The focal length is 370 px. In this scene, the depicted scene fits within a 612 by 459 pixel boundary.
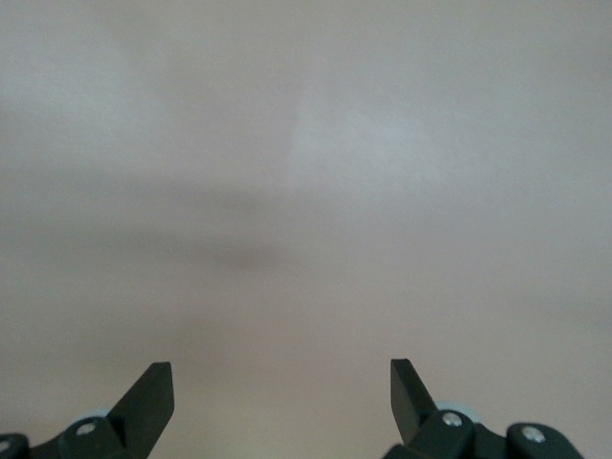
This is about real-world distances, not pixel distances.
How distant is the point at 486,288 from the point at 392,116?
315 millimetres

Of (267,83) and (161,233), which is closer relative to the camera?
(267,83)

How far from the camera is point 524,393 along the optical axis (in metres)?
0.629

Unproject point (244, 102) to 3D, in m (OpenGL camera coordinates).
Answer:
(-0.097, 0.193, -0.557)

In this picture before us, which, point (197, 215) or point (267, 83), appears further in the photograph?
point (197, 215)

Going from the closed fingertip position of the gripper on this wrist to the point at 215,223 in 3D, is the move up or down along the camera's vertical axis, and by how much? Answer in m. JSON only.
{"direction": "up", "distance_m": 0.072}

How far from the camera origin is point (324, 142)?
0.565 m

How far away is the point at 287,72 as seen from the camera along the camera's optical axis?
1.799 feet

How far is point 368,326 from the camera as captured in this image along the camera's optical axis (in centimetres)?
61.4

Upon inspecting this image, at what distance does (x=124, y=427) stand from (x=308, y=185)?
485mm

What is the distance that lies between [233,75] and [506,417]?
0.725 meters

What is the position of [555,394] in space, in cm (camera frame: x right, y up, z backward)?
(42.3, -28.0, -62.8)

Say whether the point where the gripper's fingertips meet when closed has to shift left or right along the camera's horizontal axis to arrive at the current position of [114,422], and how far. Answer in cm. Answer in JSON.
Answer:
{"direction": "left", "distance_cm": 4.9}

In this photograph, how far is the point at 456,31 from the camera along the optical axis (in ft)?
1.753

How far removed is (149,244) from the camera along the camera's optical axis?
59.6 cm

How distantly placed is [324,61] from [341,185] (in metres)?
0.185

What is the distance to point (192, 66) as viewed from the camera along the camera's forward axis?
54.9 cm

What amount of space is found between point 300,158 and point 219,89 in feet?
0.522

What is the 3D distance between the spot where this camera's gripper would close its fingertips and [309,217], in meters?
0.429

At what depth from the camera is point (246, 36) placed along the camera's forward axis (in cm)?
54.1

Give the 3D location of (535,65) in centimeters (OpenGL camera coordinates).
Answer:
(33.5, 24.4, -54.0)

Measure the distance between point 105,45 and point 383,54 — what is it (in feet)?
1.354

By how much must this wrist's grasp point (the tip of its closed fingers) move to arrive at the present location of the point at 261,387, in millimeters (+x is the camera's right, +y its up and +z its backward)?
(-70, -210, -472)

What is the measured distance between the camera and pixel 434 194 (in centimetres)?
57.5
